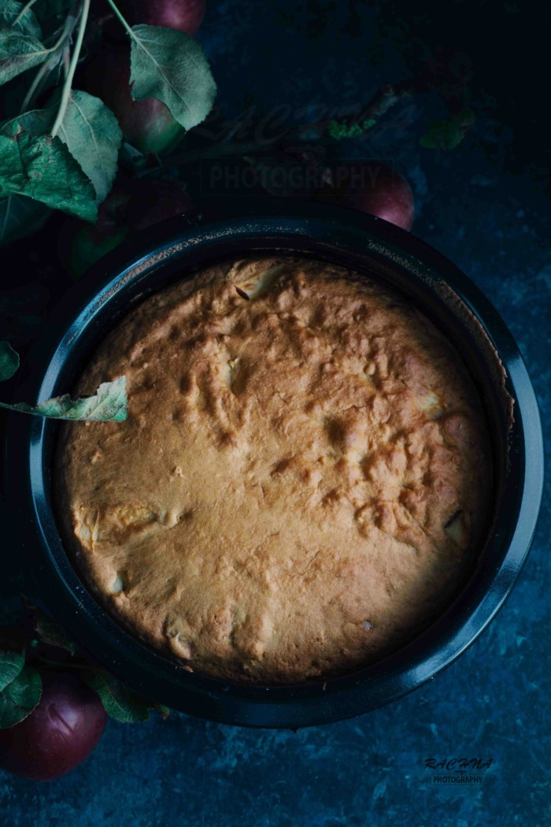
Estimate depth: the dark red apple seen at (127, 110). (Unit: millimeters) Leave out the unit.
752

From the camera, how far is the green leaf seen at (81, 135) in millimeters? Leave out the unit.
734

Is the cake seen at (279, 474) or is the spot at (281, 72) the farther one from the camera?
spot at (281, 72)

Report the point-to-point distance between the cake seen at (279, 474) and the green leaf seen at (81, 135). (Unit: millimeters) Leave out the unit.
217

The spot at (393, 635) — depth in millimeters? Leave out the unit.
660

